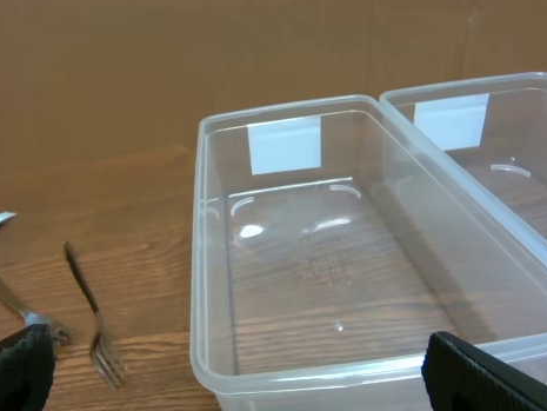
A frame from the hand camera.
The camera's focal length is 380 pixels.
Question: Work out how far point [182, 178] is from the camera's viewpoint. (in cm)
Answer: 50.7 cm

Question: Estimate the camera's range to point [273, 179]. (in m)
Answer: 0.455 m

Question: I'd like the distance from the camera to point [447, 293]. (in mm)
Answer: 311 mm

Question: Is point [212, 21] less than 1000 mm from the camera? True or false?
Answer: true

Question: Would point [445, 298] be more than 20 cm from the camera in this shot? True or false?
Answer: true

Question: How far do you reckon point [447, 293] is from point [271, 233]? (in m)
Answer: 0.167 m

